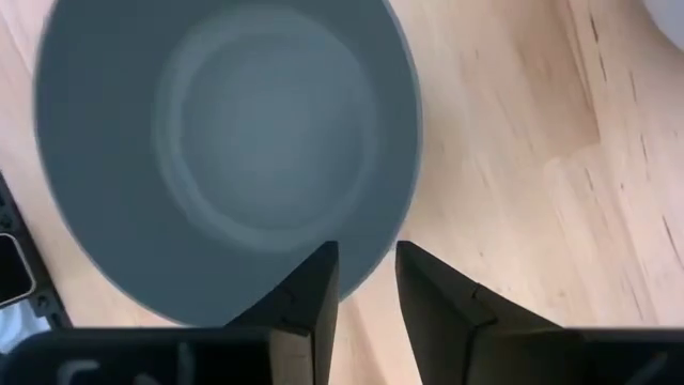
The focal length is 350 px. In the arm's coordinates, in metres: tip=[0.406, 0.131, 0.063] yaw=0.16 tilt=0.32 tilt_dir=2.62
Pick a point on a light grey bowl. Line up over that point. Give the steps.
Light grey bowl: at (229, 108)
Spot straight below the gripper: (381, 237)
Offset right in the image: about -0.090 m
Offset up in the image: about 0.051 m
Image right, in the arm's axes = (cos(yaw), sin(yaw)) = (cos(0.16), sin(0.16)) = (0.987, 0.159)
Image up, in the arm's axes = (-sin(yaw), cos(yaw)) = (-0.159, 0.987)
Move = offset right * image right + offset up * image up = -0.090 * (0.987, 0.159) + 0.051 * (-0.159, 0.987) = (-0.097, 0.036) m
Goal = tip + move = (0.406, 0.131) + (-0.097, 0.036) = (0.309, 0.167) m
Distance to move = sqrt((-0.097)^2 + 0.036^2) = 0.103 m
Lined up to begin with (within 0.02 m)? 0.103 >= 0.02, so no
